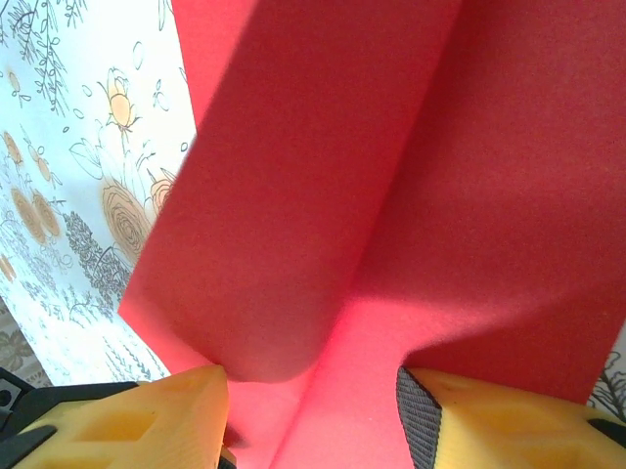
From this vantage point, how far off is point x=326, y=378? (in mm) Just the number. 103
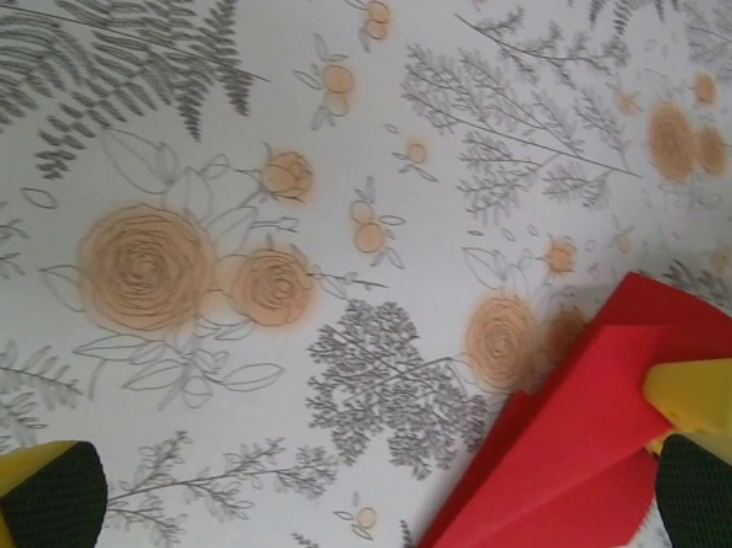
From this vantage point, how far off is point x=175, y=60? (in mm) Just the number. 183
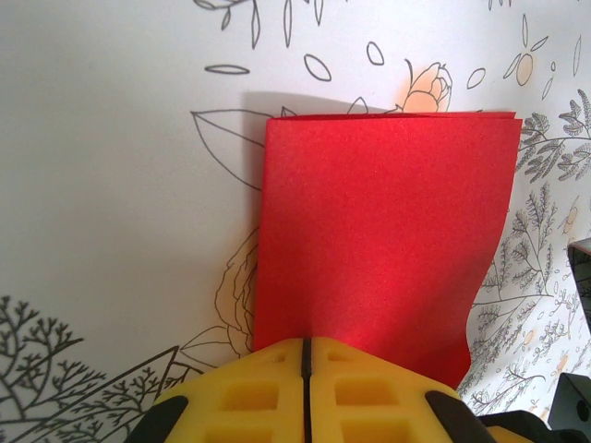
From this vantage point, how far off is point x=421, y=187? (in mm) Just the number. 97
